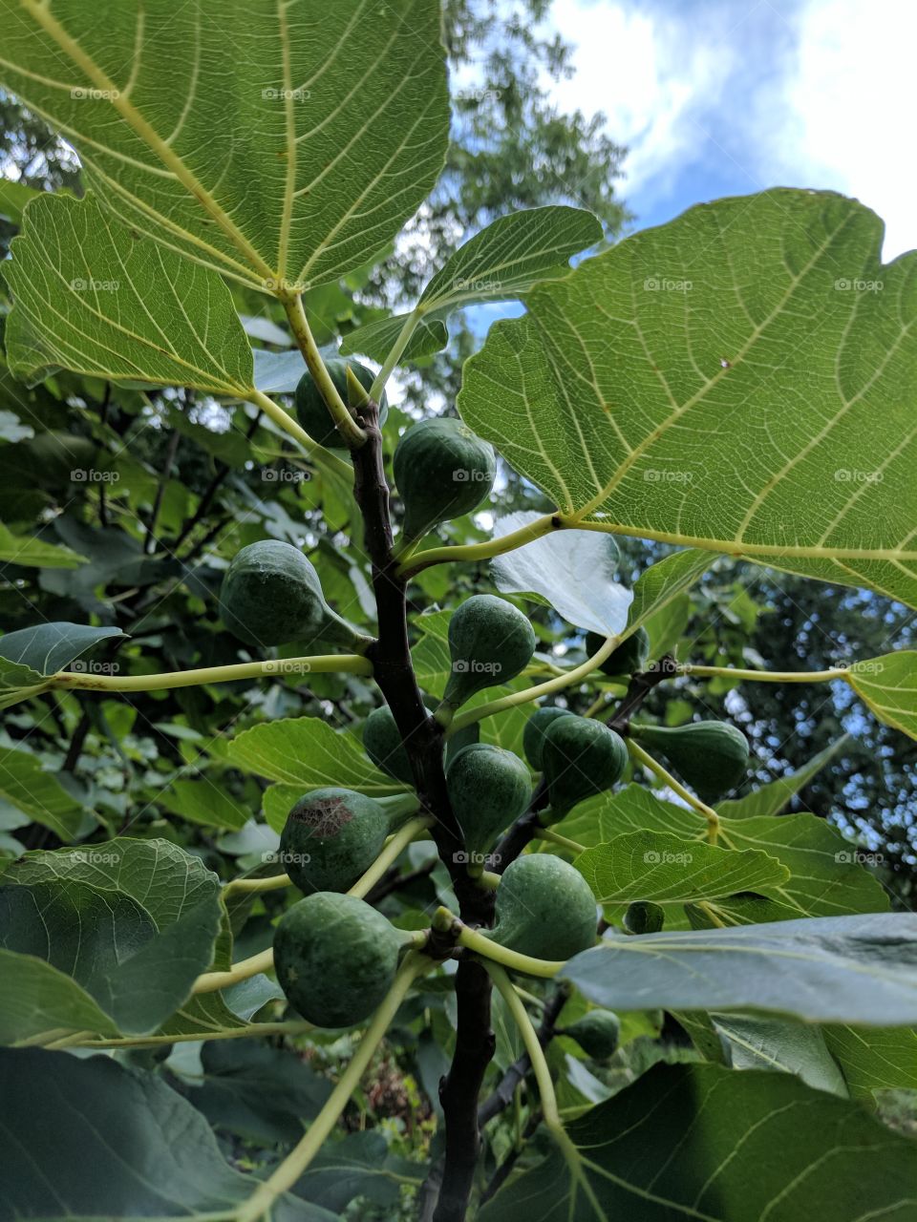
The range from the camera to the unripe fig at (280,599) is 13.5 inches.
The Euclidean distance from the leaf stem at (214,673) to the unripe fig at (280,599) measures 1.2 inches.
From the viewpoint of this photo, the surface at (795,254) is 11.4 inches away.
